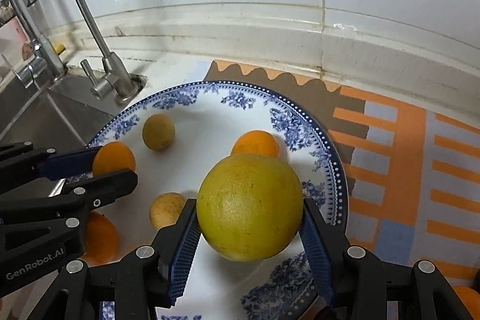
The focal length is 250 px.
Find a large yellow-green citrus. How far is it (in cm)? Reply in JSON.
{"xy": [250, 207], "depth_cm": 9.0}
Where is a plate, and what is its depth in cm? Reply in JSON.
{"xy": [287, 126], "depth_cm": 17.9}
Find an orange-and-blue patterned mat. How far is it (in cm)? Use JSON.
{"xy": [461, 166], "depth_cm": 13.9}
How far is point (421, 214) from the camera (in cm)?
12.8
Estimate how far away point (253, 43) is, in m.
0.245
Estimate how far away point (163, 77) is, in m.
0.272
